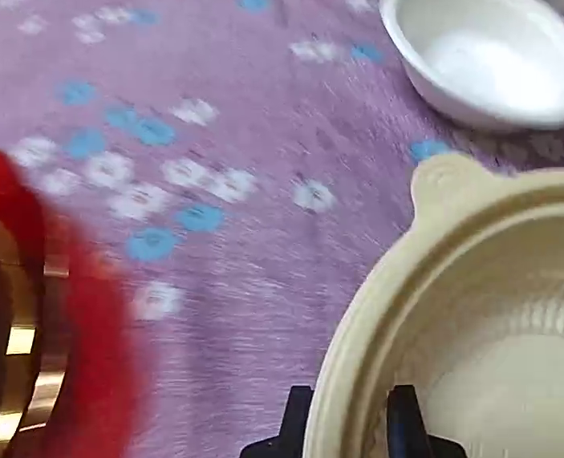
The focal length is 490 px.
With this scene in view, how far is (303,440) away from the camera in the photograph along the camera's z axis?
0.304 ft

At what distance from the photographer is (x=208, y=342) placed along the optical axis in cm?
18.7

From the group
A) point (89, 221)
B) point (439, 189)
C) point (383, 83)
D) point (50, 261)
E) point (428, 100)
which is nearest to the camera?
point (439, 189)

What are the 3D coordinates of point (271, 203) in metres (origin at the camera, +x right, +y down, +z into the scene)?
(-0.005, -0.012, 0.230)

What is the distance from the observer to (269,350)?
0.186m

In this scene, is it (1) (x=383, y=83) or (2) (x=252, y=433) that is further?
(1) (x=383, y=83)

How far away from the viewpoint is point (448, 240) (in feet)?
0.347

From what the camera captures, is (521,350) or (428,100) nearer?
(521,350)

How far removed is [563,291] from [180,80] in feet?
0.796

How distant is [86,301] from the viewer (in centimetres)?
19.9

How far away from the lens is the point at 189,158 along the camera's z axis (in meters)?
0.249

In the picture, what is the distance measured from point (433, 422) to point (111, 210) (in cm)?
17.4

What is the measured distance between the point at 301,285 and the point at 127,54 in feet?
0.688

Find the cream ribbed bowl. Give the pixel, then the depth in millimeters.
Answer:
(555, 373), 127 millimeters

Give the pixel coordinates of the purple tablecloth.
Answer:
[234,116]

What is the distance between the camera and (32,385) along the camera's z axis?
0.148m

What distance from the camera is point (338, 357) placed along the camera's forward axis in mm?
96

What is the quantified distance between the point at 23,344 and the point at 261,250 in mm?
107

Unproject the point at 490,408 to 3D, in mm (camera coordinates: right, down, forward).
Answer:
(58, 51, 124)
